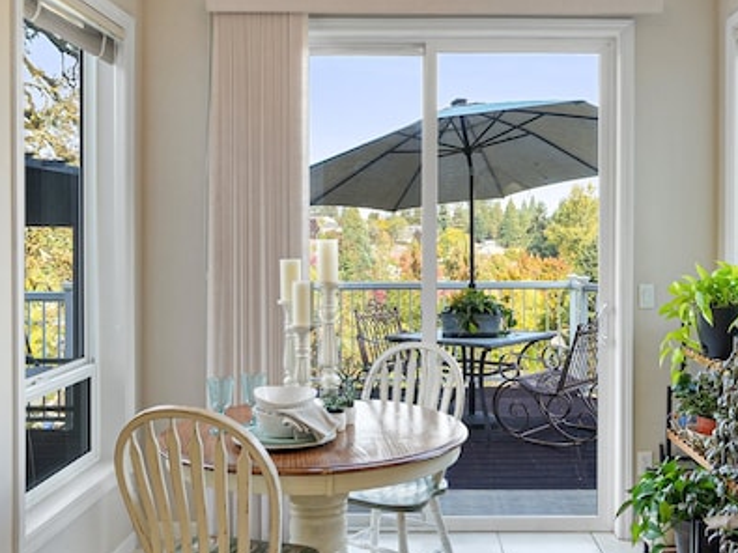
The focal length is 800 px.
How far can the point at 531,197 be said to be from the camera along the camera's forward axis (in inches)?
145

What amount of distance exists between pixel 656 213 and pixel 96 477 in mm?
2665

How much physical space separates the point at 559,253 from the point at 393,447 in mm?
1636

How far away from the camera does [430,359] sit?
3.55 m

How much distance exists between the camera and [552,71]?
366 cm

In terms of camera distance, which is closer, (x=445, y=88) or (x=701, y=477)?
(x=701, y=477)

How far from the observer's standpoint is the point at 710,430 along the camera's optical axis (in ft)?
9.94

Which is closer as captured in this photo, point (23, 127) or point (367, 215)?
point (23, 127)

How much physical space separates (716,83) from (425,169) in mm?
1389

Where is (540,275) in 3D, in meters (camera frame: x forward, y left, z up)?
(3.72, -0.81, 0.00)

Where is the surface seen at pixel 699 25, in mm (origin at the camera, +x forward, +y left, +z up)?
(3511, -1513, 1151)

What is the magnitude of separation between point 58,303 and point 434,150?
1.73 metres

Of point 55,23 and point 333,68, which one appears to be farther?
point 333,68

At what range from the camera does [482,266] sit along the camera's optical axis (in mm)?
3725

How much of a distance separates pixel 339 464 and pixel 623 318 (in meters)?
1.84

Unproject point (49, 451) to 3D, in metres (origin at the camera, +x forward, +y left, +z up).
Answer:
(3.13, 1.20, -0.66)

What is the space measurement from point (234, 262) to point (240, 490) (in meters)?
1.67

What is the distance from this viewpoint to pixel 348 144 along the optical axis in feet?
12.3

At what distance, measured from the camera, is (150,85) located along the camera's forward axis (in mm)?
3684

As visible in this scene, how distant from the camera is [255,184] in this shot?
3.60m

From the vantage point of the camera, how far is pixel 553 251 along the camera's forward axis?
146 inches
